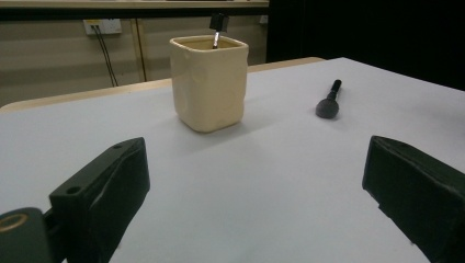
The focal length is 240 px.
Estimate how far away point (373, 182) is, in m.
0.088
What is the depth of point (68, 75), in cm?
124.3
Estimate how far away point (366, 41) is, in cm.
111.6
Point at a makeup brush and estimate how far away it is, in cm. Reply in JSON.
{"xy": [327, 106], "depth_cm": 36.2}
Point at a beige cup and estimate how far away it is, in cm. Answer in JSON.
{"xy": [208, 69], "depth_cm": 26.7}
